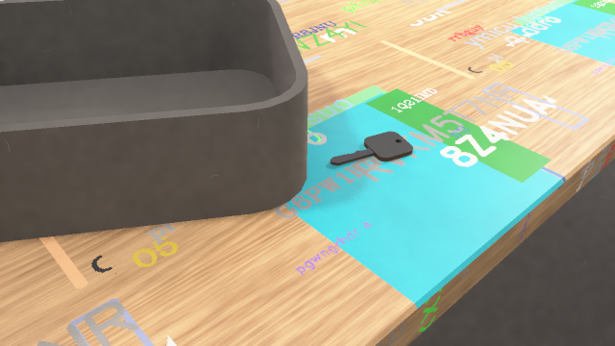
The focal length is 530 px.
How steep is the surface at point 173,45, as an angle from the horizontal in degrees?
90°.
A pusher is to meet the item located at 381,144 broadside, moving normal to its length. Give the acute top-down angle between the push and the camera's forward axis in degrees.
26°.
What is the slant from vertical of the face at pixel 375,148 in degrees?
87°.
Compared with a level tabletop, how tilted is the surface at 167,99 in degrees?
0°.
